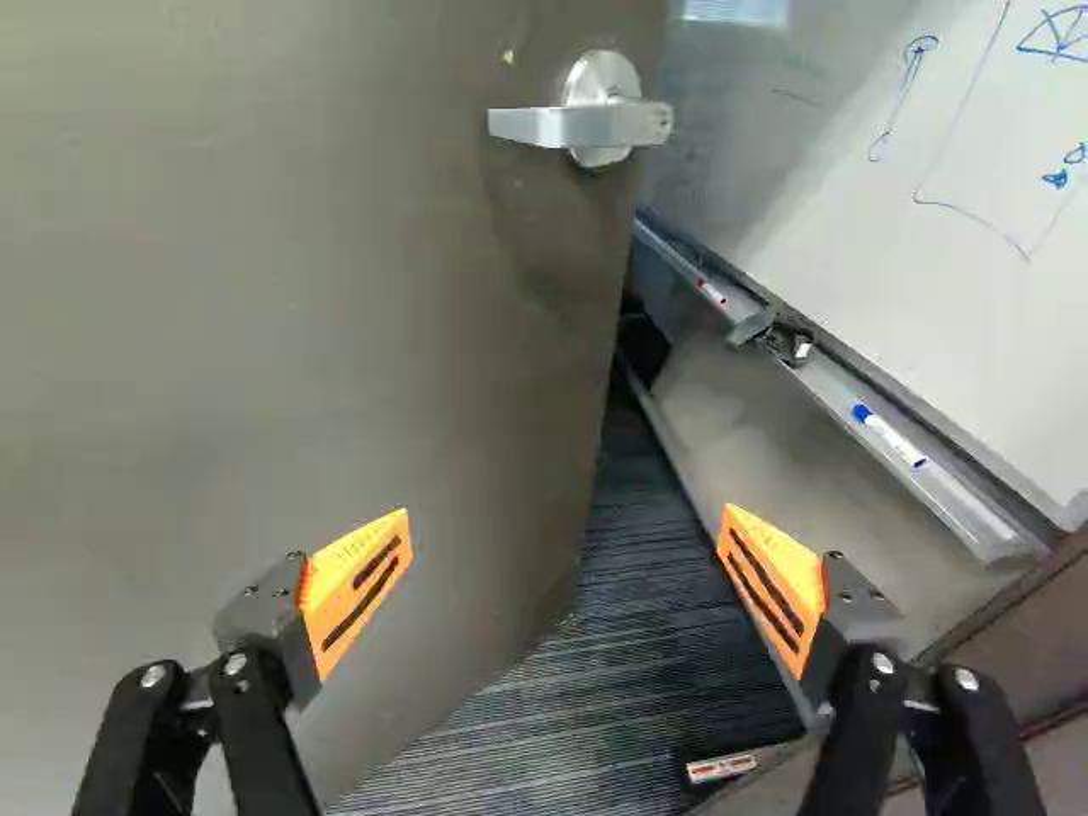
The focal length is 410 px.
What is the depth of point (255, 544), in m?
0.363
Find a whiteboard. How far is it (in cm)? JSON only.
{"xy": [878, 157], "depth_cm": 57.5}
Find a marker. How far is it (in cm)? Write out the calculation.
Pixel: (862, 412)
Edge pixels: (856, 407), (922, 465)
Apparent size = sqrt((922 - 856)**2 + (465 - 407)**2) = 88 px
Real size ~ 11.5 cm
Distance from the camera = focal length * real size / apparent size = 410 * 11.5 / 88 = 53.6 cm
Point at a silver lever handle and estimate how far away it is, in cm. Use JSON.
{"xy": [602, 119], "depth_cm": 30.4}
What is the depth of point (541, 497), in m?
0.641
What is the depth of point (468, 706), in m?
0.853
